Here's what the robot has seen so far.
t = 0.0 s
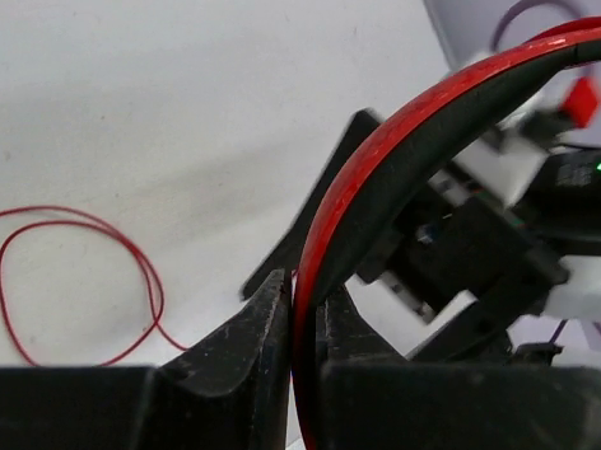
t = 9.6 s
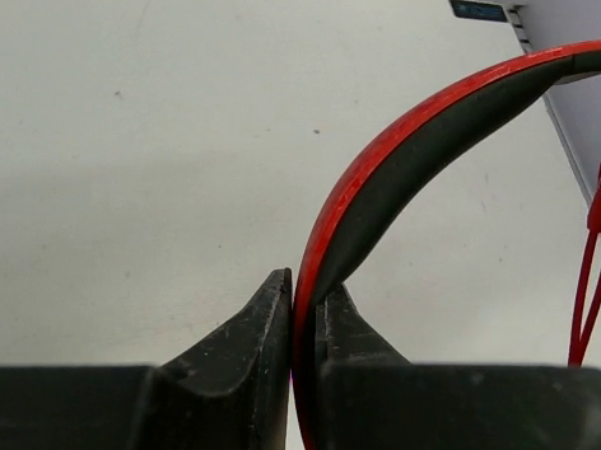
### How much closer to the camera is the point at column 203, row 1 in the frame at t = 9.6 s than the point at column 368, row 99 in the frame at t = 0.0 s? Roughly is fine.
9 cm

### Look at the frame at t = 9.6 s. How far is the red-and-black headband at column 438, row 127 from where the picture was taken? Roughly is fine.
about 12 cm

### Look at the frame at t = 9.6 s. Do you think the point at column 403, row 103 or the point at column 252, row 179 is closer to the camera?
the point at column 252, row 179

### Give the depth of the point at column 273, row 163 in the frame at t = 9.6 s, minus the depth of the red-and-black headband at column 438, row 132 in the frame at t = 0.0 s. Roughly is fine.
41 cm

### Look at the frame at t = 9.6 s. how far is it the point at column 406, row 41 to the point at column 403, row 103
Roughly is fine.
about 10 cm

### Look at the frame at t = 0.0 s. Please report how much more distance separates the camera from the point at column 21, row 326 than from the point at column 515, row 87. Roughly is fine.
about 28 cm

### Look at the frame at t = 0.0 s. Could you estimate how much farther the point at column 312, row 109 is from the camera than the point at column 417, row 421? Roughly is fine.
about 57 cm

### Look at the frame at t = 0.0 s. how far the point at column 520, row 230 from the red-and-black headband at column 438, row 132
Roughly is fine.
about 15 cm

